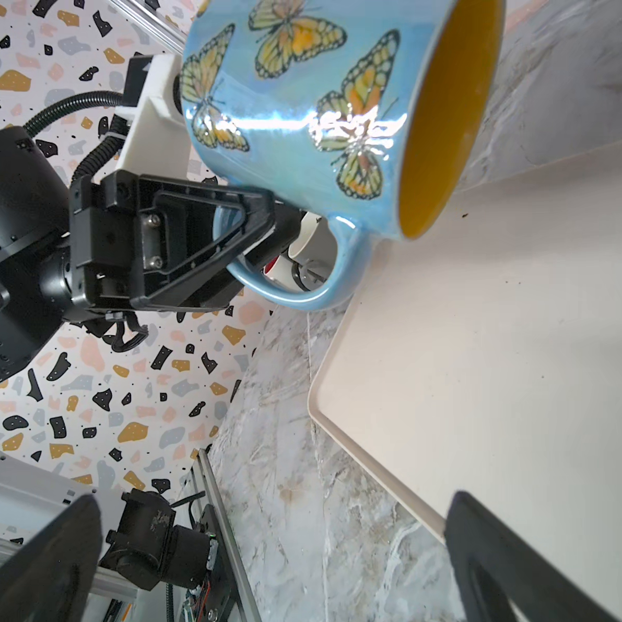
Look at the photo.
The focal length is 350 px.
Should the gripper move right or left so that it ends up farther from the mug at <312, 108>?
Answer: left
With respect to the picture, does the handle at <301, 300> head down or up to reach the mug at <312, 108>?
Answer: up
Horizontally speaking, would a leftward step take the gripper away from the handle at <301, 300>?
Answer: yep
